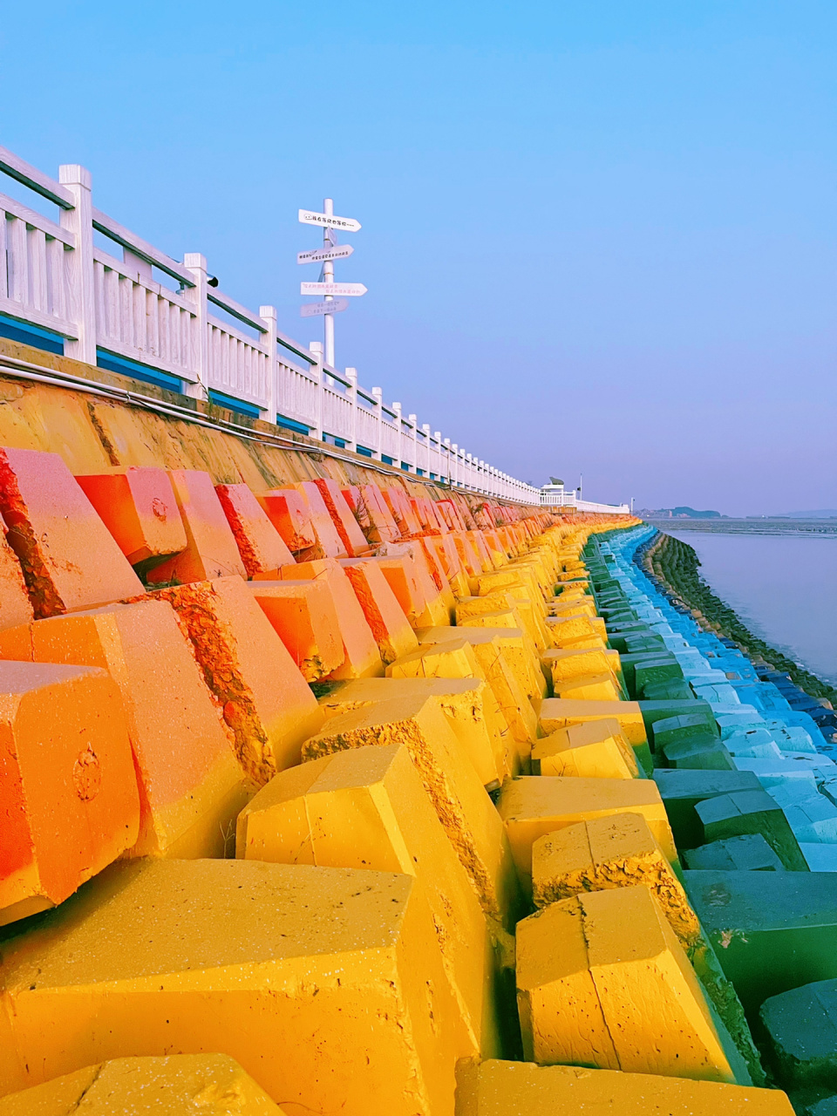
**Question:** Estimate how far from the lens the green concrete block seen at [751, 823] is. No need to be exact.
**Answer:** 4.13 m.

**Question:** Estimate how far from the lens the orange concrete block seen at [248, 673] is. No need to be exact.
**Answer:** 3.17 m.

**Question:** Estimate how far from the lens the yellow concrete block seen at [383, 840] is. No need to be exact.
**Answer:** 2.61 m.

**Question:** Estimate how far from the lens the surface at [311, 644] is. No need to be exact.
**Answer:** 3.67 m.

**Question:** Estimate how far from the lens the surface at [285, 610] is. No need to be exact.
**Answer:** 3.66 m.

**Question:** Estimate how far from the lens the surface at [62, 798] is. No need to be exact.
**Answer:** 2.33 m.

